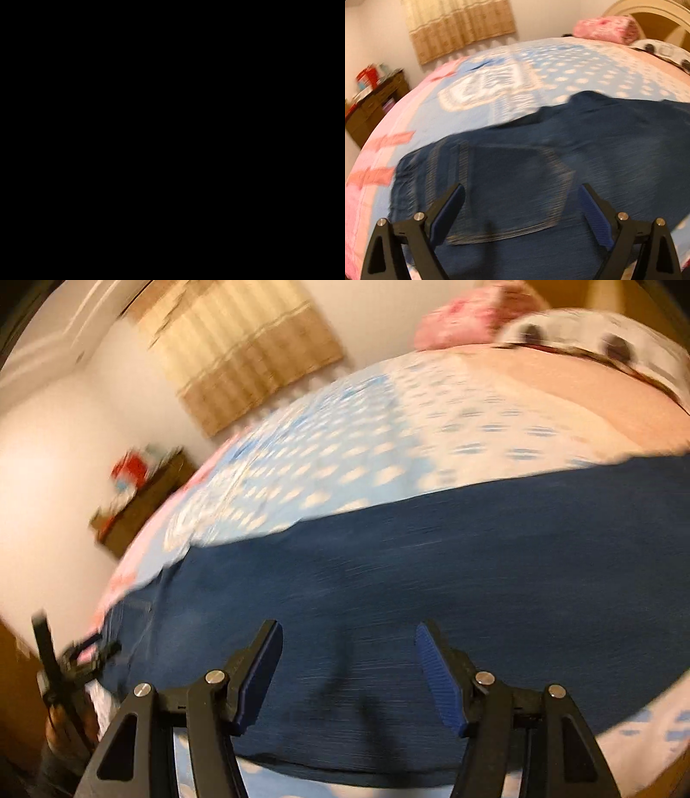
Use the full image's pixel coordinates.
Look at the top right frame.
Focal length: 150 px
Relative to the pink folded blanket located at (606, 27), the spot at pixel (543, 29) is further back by 0.979 m.
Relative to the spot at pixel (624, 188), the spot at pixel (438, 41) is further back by 1.438 m.
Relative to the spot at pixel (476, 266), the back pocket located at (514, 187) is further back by 0.058 m.
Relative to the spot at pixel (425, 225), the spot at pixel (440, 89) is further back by 0.433 m.
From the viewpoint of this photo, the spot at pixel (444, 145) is 0.176 m away.
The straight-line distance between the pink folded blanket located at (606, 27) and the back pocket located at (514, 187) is 1.323 m.
